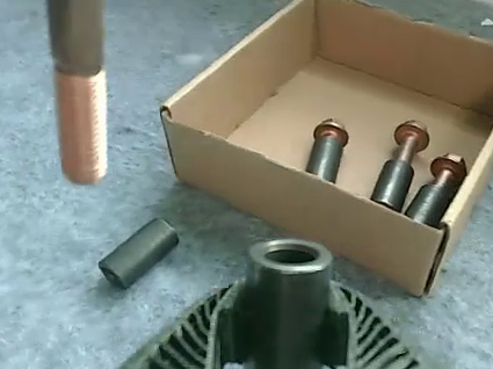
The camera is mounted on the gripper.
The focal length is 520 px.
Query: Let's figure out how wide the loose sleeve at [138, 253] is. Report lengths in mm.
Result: Around 18 mm across.
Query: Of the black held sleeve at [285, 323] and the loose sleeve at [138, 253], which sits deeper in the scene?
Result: The farther one is the loose sleeve.
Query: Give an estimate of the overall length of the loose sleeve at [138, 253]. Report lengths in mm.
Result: I'd guess 38 mm.
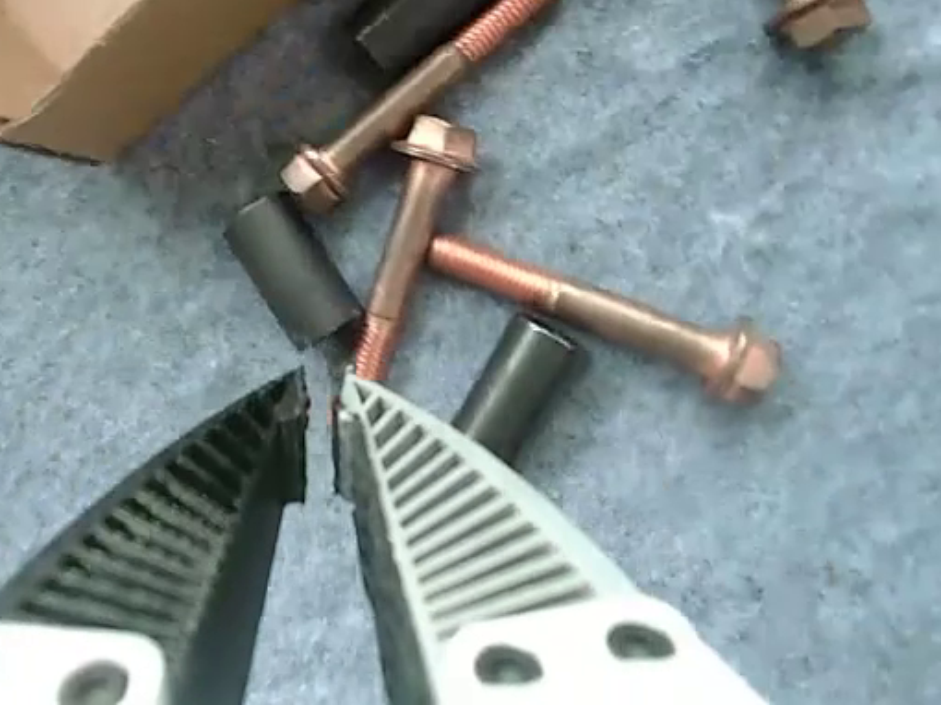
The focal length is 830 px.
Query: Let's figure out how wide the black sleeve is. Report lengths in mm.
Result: Around 18 mm across.
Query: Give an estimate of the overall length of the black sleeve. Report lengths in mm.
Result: I'd guess 35 mm.
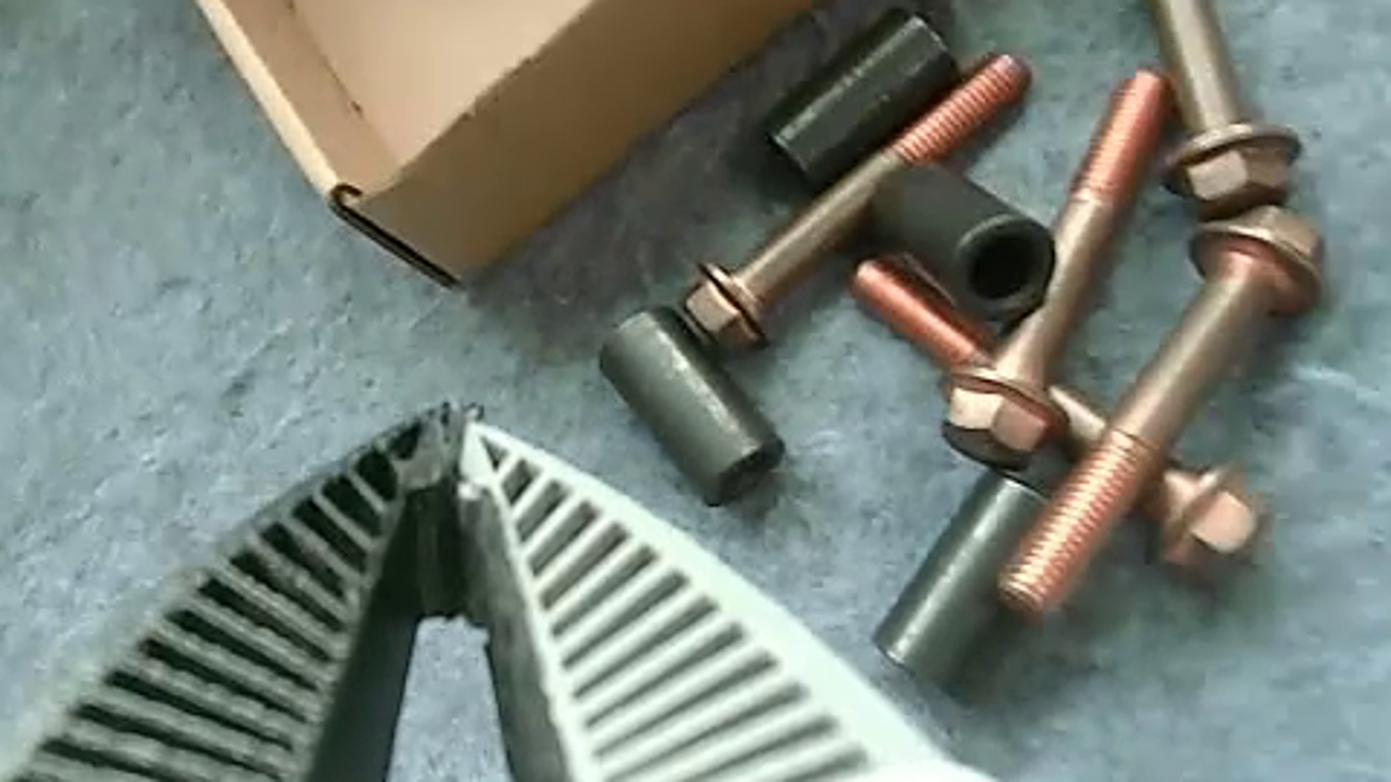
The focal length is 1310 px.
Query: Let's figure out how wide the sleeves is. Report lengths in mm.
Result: Around 17 mm across.
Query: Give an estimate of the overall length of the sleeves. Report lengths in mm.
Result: I'd guess 35 mm.
